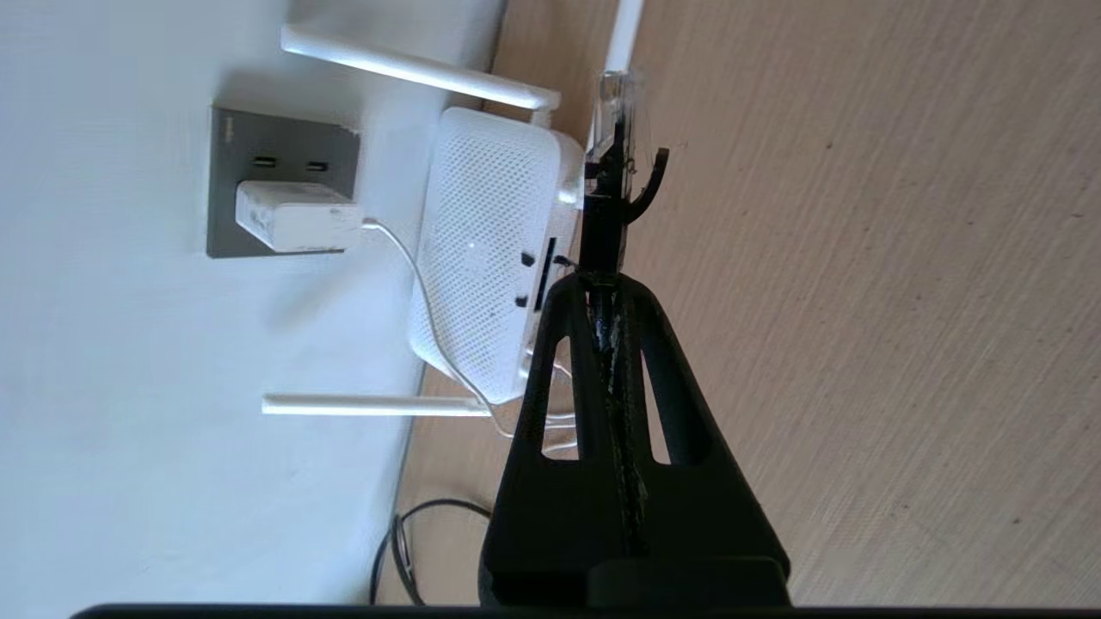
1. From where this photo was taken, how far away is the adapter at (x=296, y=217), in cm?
31
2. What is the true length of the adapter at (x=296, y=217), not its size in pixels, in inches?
3
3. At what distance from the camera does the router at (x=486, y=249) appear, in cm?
39
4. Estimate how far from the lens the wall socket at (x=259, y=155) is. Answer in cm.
32
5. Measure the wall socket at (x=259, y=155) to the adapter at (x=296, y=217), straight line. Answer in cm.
5
